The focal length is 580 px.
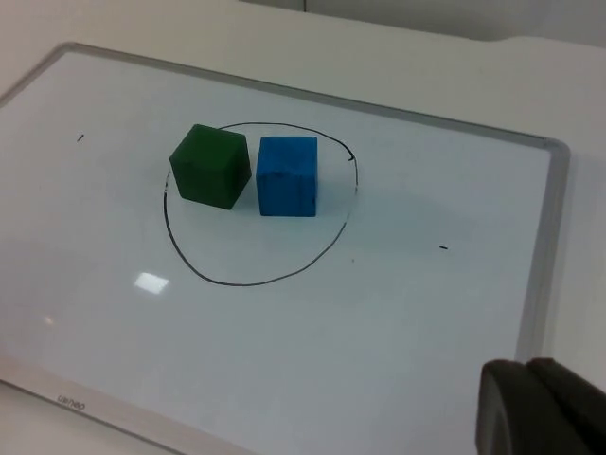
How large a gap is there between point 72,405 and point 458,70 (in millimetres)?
526

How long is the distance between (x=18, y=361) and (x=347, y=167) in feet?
1.065

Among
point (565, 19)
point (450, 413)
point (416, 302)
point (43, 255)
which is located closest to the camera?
point (450, 413)

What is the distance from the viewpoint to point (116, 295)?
464 mm

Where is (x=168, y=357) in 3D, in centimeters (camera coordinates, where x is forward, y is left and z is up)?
(42.6, 9.8, -8.4)

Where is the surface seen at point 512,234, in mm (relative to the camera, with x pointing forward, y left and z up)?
(495, -180, 8)

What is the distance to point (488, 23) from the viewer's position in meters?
0.723

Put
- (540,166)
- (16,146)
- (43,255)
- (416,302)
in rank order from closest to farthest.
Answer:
(416,302) < (43,255) < (540,166) < (16,146)

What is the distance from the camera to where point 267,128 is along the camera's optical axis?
23.52 inches

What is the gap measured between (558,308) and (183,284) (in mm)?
295

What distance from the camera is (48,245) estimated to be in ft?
1.642

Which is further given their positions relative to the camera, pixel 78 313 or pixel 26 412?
pixel 78 313

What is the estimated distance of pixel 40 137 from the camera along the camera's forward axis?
0.596 m

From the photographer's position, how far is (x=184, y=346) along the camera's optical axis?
43.2 centimetres

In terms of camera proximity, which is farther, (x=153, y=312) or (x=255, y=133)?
(x=255, y=133)

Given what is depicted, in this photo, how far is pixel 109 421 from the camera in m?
0.397

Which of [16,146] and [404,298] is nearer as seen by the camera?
[404,298]

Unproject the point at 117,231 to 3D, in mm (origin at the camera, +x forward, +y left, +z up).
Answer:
(509, 162, 11)

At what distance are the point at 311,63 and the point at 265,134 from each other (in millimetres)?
142

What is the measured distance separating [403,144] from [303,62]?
0.187 meters

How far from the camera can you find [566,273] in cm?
47.1

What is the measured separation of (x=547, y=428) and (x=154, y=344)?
37.8 cm

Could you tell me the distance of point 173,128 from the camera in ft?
1.973
